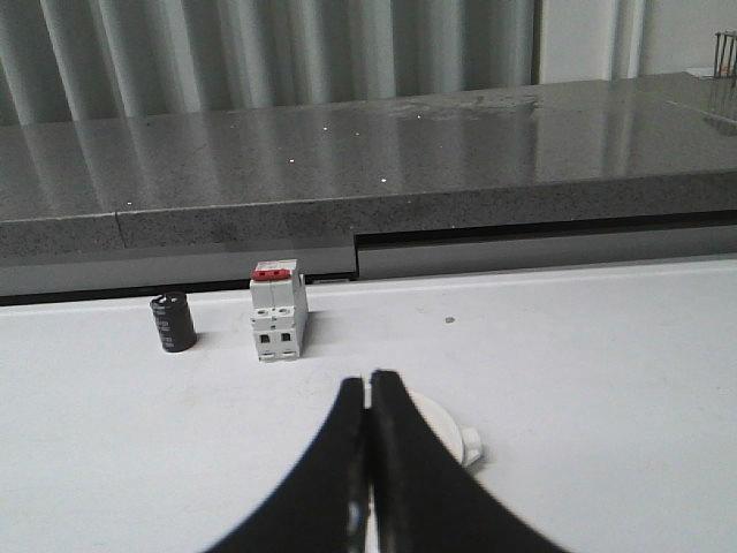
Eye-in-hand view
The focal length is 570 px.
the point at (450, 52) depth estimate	39.1 inches.
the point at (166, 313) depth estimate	18.5 inches.
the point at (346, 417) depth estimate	3.7 inches.
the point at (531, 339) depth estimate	18.6 inches.
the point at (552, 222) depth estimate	22.9 inches.
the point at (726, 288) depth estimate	20.6 inches.
